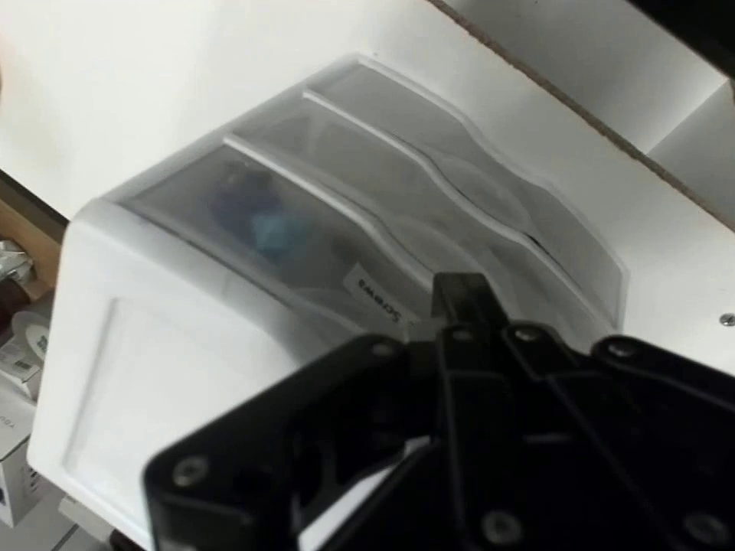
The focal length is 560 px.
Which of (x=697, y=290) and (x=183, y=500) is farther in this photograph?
(x=697, y=290)

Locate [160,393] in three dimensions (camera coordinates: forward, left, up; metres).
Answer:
(0.179, 0.067, -0.038)

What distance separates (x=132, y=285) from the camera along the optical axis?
0.151m

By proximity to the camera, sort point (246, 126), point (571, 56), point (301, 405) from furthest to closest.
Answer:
point (571, 56)
point (246, 126)
point (301, 405)

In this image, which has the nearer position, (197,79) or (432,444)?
(432,444)

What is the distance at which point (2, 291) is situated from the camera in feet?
2.188

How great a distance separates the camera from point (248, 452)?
90mm

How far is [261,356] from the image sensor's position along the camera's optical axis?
5.80 inches

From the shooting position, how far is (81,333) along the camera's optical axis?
17.1 centimetres

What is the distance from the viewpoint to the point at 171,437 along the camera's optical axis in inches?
7.60

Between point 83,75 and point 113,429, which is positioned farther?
point 83,75

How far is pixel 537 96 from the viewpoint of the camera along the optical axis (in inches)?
9.96

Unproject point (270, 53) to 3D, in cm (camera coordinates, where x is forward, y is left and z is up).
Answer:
(29.1, 5.0, 11.5)

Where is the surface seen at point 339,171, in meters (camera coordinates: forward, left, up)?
(0.193, 0.010, 0.036)

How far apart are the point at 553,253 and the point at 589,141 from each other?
6.0 cm

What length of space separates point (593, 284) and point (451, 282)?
11.3 cm

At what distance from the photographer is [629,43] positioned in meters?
0.491

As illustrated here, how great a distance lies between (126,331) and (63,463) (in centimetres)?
11.8

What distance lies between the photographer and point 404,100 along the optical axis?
10.10 inches

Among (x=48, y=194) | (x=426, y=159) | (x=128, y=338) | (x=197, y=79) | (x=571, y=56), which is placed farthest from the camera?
(x=571, y=56)

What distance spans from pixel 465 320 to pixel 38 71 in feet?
1.167

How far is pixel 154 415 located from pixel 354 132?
0.126 m

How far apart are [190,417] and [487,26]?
18.75 inches
